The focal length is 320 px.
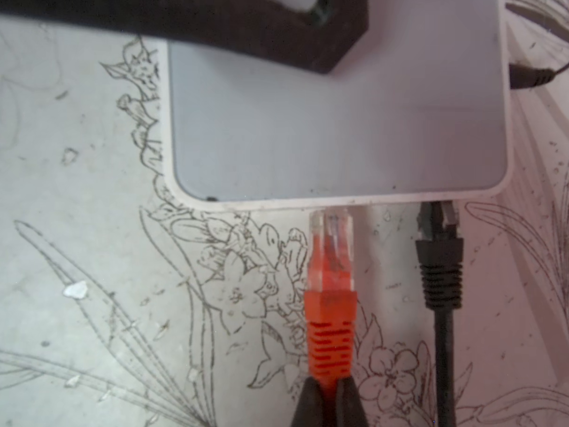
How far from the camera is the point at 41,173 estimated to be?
0.337 feet

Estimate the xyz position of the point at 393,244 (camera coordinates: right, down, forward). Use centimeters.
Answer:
(4.0, 1.1, 11.2)

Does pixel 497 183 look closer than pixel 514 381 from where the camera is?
Yes

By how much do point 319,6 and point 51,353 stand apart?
0.375 ft

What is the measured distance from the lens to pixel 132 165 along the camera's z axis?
10.5 centimetres

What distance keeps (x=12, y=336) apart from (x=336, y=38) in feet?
0.384

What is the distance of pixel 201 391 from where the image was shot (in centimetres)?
10.5

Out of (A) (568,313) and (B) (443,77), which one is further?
(A) (568,313)

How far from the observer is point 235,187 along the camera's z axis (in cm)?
8.3

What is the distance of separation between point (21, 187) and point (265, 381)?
0.091m

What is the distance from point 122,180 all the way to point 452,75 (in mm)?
104

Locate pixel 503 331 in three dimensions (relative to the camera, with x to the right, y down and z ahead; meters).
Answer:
(0.086, 0.044, 0.115)

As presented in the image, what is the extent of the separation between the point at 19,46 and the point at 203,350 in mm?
100

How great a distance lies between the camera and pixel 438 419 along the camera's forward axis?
0.355 feet

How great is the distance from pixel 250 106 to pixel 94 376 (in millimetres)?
87

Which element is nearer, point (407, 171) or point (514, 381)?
point (407, 171)

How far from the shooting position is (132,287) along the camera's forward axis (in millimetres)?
104

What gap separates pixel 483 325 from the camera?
11.4 centimetres

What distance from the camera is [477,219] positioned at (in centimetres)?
11.5

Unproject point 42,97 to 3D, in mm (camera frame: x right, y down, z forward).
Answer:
(-69, -32, 103)

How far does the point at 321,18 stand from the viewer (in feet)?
0.227
